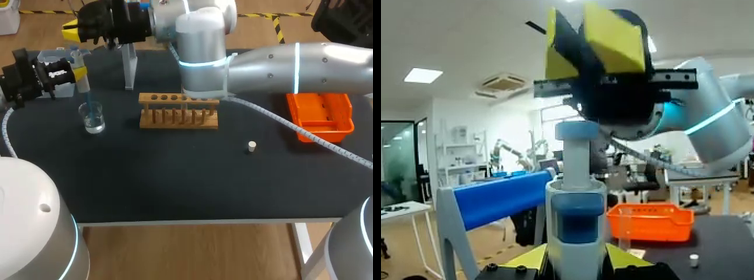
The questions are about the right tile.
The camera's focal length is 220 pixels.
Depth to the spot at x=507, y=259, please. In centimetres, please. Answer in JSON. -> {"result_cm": 204.1}
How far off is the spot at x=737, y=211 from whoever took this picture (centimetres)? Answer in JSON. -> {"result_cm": 248.5}
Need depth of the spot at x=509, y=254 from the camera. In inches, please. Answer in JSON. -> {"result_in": 85.4}
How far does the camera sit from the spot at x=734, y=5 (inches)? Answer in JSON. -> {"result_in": 68.3}
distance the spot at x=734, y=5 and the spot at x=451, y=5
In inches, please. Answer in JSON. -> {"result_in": 124.8}
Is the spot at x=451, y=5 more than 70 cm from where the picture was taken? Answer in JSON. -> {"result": true}
